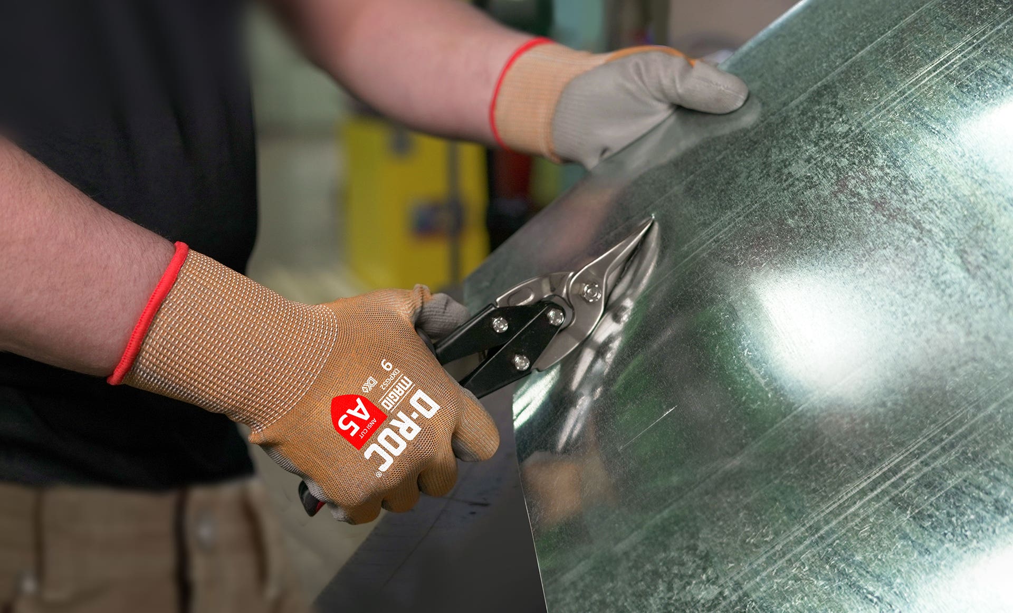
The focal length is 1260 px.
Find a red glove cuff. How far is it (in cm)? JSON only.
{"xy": [149, 314], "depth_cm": 61.7}
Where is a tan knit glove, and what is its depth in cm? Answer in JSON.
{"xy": [316, 381], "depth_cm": 66.6}
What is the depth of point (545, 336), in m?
0.695
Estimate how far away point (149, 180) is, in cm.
77.8
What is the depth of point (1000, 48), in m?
0.611
